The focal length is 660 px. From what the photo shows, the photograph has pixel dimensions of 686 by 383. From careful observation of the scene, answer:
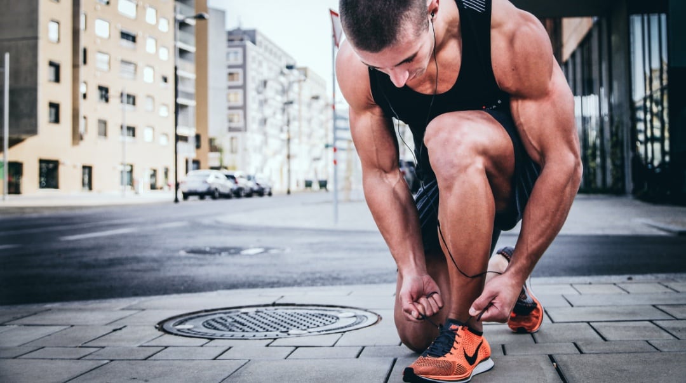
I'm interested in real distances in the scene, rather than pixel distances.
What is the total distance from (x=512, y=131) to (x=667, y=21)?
5.30m

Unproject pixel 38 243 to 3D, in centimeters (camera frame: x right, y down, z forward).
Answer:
(-418, 72, 905)

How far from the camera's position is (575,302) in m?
3.70

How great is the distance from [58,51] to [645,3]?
97.4 feet

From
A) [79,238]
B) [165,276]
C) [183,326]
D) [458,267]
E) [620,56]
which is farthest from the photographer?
[620,56]

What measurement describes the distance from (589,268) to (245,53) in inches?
2858

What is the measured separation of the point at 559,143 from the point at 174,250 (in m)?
6.58

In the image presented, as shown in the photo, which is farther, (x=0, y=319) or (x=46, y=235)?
(x=46, y=235)

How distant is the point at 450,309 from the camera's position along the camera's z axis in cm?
232

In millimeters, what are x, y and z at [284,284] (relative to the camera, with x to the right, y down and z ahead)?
(-466, 741, 5227)

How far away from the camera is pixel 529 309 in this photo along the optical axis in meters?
2.87

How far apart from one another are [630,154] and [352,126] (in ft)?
75.8

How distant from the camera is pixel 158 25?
48.7 meters

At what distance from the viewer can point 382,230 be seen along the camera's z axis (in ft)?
8.27

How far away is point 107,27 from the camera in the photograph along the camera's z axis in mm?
44281

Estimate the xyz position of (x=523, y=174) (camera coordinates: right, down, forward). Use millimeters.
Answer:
(670, -61, 2453)

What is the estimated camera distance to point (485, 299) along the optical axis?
2148mm

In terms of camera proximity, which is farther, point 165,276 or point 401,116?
point 165,276

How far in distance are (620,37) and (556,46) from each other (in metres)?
16.2

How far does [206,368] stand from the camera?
8.01ft

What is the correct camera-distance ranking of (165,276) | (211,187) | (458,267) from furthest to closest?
(211,187)
(165,276)
(458,267)

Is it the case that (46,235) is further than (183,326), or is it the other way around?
(46,235)

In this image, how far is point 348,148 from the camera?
2555 cm
